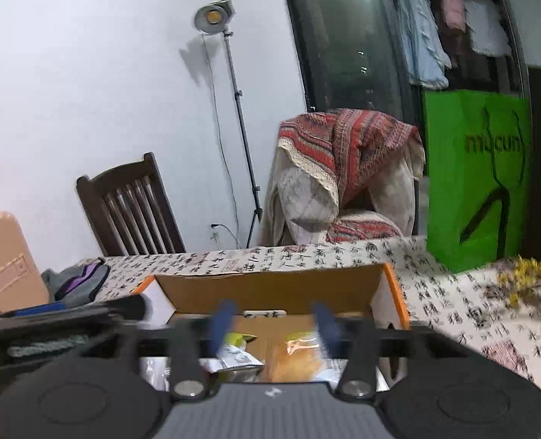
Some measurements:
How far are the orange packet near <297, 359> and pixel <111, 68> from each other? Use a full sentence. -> The distance separating the orange packet near <297, 359> and pixel <111, 68> is roughly 1.169 m.
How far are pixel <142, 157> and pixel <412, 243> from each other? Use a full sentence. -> The distance separating pixel <142, 157> and pixel <412, 243> is roughly 1.033 m.
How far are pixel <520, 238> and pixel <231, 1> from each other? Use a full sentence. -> The distance separating pixel <520, 238> and pixel <231, 1> is roughly 1.774 m.
